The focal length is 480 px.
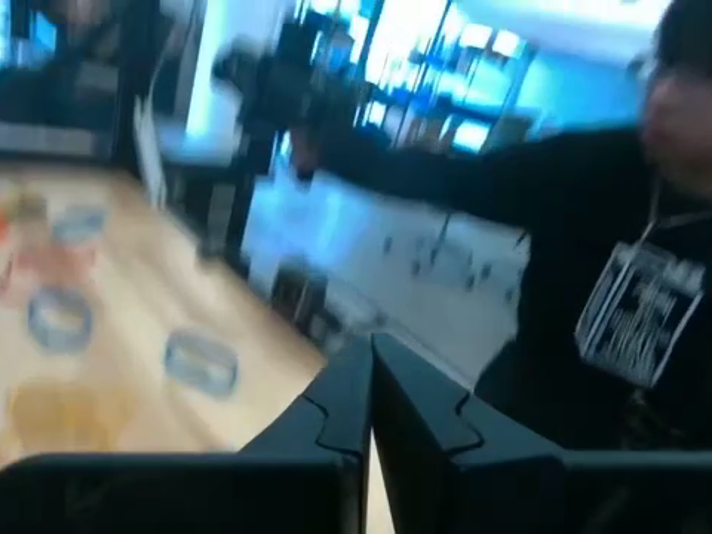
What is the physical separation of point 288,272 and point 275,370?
98 millimetres

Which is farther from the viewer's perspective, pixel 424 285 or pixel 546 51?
pixel 424 285

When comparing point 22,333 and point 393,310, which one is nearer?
point 22,333

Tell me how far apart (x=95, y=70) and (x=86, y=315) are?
422 mm

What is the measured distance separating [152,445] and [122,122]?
55.3cm

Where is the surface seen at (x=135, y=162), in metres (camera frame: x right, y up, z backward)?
(-0.330, 0.156, -0.700)

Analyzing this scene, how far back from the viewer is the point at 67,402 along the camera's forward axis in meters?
0.293

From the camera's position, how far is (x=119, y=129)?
68.3 centimetres

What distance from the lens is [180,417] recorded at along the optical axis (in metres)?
0.313

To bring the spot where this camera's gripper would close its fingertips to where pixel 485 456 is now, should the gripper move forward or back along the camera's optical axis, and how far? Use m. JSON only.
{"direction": "back", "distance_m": 0.053}

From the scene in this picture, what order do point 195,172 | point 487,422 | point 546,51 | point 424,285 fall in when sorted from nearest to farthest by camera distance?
point 487,422, point 195,172, point 546,51, point 424,285

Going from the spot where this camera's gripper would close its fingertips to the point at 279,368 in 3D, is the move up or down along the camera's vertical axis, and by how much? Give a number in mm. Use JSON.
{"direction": "down", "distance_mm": 64}

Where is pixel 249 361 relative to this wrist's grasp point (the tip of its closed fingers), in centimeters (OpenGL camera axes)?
(-9.2, -5.8, -28.2)

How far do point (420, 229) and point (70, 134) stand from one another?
3241 millimetres

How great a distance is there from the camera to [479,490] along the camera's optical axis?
0.051 meters

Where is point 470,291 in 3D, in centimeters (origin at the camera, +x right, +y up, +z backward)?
(74.3, -16.0, -317.2)

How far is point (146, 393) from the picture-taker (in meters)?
0.321

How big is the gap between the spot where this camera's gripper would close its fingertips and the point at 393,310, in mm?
2493

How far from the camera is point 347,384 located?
7.8 cm

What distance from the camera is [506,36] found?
7.753ft

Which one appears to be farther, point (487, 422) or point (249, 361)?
point (249, 361)

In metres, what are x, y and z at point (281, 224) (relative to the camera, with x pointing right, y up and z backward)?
(-0.523, 0.293, -3.320)

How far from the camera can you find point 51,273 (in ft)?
1.371

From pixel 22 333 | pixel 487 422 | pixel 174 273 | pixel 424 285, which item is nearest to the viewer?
pixel 487 422

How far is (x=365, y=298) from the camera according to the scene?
261.4 cm

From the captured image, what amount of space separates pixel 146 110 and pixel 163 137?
0.091 metres

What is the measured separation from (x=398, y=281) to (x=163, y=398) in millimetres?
2676
